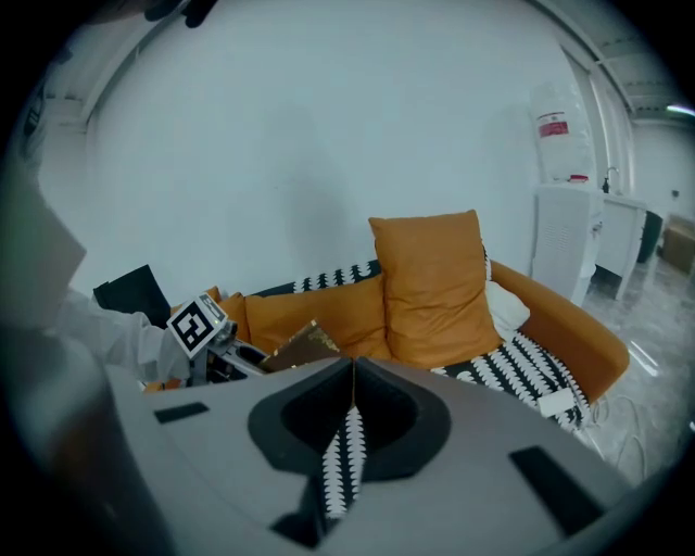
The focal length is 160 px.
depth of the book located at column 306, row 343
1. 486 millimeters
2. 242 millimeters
2.
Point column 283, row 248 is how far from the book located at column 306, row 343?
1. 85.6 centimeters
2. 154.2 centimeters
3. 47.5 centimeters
3.
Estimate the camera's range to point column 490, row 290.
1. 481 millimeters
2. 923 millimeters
1.
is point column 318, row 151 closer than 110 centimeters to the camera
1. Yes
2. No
1.
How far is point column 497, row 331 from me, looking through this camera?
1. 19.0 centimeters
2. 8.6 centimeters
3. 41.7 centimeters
3.
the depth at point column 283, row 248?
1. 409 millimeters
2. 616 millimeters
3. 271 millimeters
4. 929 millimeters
2.
